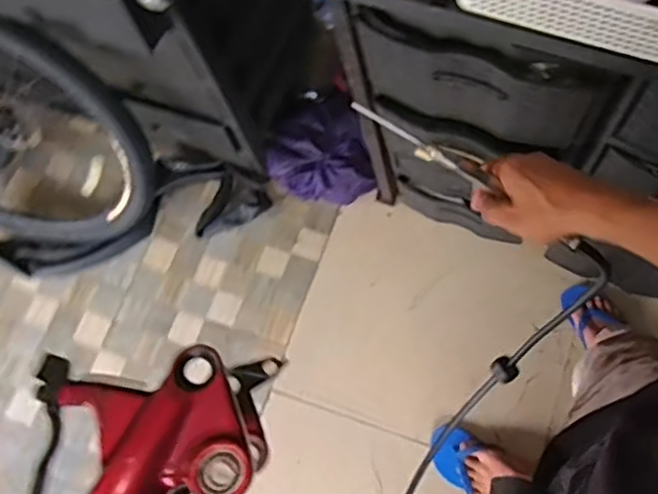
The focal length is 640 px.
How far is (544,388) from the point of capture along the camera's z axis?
1.363m

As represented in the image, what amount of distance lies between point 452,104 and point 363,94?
0.590ft

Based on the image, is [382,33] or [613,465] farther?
[382,33]

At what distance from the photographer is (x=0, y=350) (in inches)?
63.98

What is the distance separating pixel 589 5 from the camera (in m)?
0.534

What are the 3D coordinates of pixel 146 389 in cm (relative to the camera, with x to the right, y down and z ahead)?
(-8.8, 7.0, 34.8)

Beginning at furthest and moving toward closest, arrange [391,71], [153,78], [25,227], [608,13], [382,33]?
[25,227]
[153,78]
[391,71]
[382,33]
[608,13]

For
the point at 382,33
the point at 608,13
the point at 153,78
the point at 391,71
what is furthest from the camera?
the point at 153,78

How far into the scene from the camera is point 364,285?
1500mm

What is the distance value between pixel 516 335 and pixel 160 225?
88.6 cm

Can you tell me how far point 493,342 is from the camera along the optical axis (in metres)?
1.410

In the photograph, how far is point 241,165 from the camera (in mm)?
1541

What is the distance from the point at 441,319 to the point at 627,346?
730 millimetres

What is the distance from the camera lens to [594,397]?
666 mm

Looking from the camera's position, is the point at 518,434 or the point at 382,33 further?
the point at 518,434

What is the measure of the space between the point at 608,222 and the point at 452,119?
443 mm

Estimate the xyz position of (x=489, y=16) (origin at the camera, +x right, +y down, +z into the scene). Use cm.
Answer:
(16.4, -23.4, 61.3)

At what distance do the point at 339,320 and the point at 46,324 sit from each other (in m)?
0.682

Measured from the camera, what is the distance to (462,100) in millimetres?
822

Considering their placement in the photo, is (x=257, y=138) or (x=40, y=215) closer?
(x=257, y=138)

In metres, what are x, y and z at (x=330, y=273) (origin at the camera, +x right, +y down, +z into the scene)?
(0.015, 0.057, 1.519)

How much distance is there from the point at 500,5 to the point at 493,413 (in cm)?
99.7

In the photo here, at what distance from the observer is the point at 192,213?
1603 millimetres
